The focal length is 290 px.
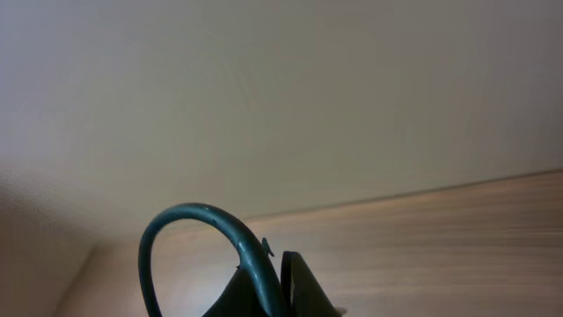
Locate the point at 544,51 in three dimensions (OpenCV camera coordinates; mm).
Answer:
(303, -121, 323)

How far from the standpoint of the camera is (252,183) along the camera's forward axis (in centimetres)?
58.9

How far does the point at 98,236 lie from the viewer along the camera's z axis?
90.8cm

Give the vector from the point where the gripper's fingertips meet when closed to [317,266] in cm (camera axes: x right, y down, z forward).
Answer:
(7.3, 16.9, 43.9)

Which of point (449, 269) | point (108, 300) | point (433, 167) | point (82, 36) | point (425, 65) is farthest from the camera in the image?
point (108, 300)

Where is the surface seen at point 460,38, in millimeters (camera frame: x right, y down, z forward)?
(210, -138, 326)

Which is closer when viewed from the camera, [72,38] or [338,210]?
[72,38]

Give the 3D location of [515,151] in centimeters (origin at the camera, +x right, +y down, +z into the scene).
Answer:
(36.5, -0.9, 43.4)

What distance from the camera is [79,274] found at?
86.9 centimetres

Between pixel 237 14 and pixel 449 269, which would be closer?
pixel 237 14

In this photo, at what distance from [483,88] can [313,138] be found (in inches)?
9.49

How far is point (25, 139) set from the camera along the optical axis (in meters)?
0.584

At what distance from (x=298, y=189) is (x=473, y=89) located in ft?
1.114

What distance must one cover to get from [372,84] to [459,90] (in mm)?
113

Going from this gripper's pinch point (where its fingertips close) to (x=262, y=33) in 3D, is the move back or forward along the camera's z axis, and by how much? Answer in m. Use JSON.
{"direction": "forward", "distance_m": 0.261}

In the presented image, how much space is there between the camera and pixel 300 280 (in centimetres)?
6.9

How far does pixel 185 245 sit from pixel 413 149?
0.589 meters

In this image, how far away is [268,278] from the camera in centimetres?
7.0

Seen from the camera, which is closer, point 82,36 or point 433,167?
point 82,36

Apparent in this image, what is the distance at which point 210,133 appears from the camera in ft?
1.637

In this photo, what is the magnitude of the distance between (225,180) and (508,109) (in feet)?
1.590

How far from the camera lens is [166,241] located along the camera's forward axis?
30.79 inches

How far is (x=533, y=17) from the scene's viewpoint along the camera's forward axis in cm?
30.1

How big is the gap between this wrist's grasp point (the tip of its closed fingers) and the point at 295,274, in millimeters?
23

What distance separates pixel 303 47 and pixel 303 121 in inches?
4.81

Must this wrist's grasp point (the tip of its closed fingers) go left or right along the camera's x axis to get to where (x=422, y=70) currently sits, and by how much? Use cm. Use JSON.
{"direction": "right", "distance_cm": 18.4}

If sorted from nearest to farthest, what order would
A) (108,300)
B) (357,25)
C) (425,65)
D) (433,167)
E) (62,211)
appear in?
(357,25), (425,65), (433,167), (108,300), (62,211)
